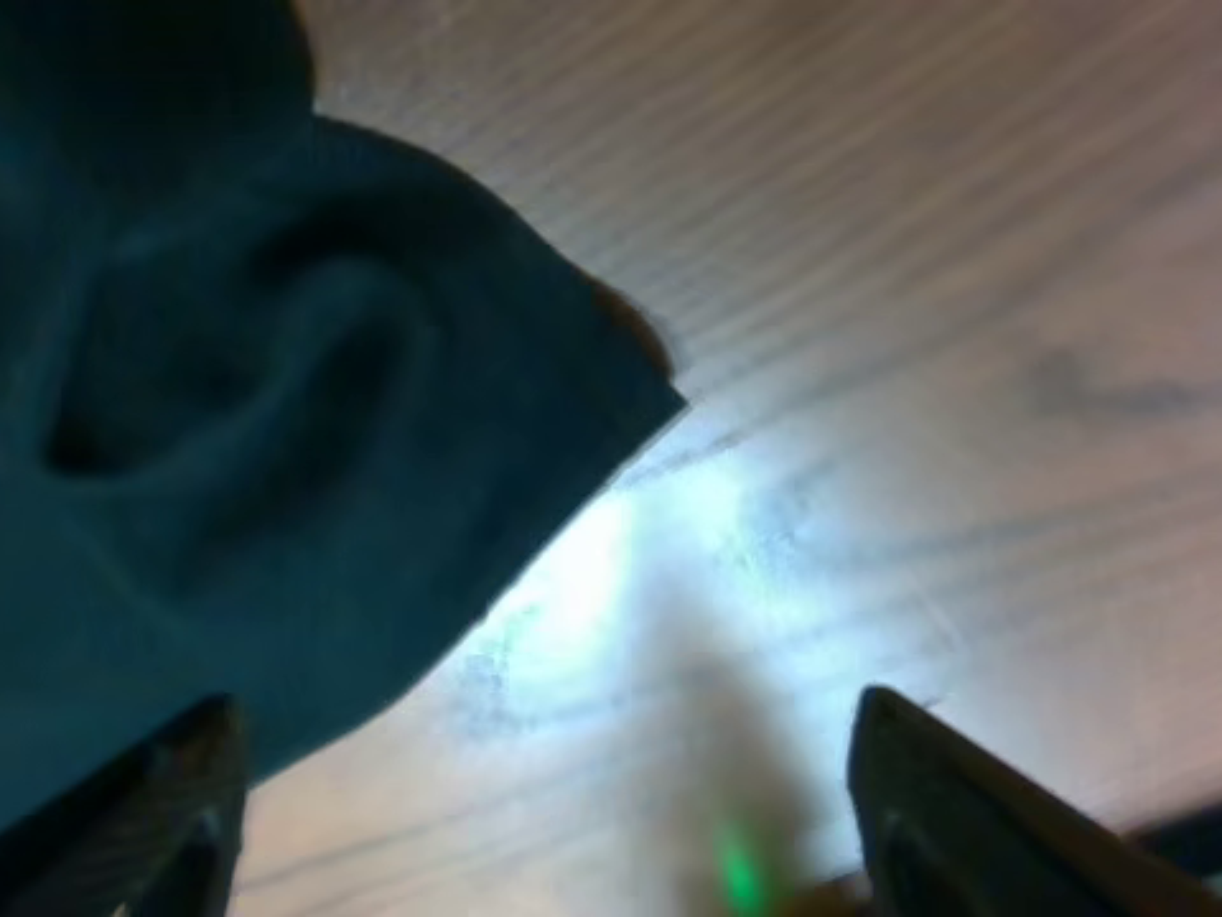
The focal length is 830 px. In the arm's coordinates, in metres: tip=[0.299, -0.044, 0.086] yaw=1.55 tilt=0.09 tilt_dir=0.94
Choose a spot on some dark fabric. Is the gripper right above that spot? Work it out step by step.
Dark fabric: at (189, 393)
Where the gripper would land: (510, 404)
Offset right in the picture ≈ -0.067 m
Offset up in the picture ≈ 0.007 m
Picture right, in the arm's axes = (cos(yaw), sin(yaw)) = (cos(1.55), sin(1.55)) = (0.021, 1.000)
Picture up, in the arm's axes = (-sin(yaw), cos(yaw)) = (-1.000, 0.021)
Move = offset right × picture right + offset up × picture up = -0.067 × (0.021, 1.000) + 0.007 × (-1.000, 0.021) = (-0.008, -0.067) m
New position = tip + move = (0.299, -0.044) + (-0.008, -0.067) = (0.291, -0.111) m
Length of the move = √((-0.008)² + (-0.067)²) = 0.067 m
Lined up (within 0.02 m)? 0.067 ≥ 0.02, so no
